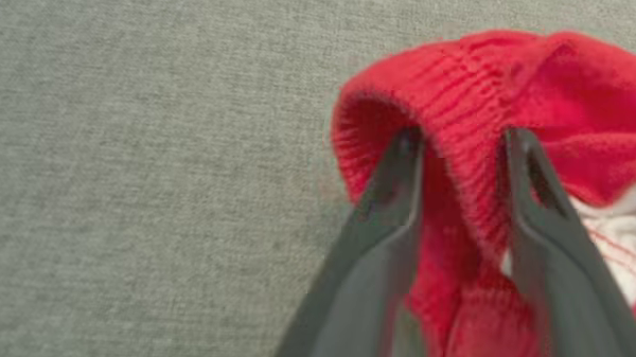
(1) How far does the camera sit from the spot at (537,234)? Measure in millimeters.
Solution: about 72 millimeters
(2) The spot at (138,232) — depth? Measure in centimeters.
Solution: about 13.2 centimeters
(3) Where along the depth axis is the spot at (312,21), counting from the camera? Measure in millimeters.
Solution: about 175 millimeters
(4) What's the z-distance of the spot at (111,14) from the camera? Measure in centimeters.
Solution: about 17.1 centimeters
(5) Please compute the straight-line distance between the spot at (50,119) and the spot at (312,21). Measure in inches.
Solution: about 3.1 inches
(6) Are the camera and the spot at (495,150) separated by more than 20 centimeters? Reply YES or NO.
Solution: NO
